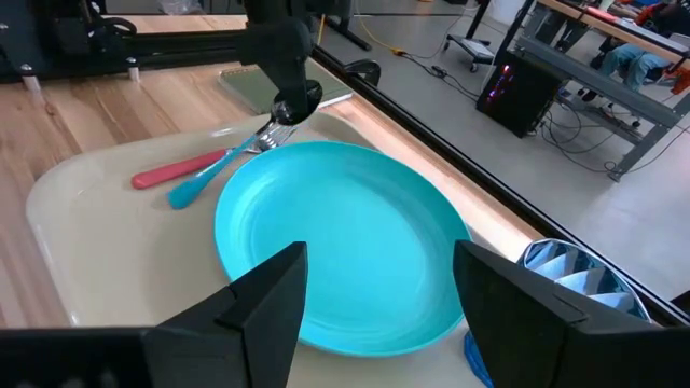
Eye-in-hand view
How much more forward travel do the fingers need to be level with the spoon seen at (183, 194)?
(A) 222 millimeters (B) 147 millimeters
A
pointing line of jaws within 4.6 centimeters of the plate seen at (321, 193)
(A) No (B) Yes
A
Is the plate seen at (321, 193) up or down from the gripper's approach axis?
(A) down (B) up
A
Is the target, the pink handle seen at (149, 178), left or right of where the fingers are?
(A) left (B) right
A
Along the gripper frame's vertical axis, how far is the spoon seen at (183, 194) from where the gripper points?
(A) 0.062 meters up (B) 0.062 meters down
B
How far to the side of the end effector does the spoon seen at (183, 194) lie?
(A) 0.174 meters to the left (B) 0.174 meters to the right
A
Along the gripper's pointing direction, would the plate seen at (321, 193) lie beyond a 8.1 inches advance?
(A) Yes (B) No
A
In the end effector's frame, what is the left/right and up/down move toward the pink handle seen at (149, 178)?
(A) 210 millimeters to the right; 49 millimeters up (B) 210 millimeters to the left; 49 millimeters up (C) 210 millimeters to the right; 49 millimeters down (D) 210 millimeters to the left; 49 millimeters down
D
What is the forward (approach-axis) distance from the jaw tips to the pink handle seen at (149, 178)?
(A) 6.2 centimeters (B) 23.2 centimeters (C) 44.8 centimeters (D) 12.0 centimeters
B
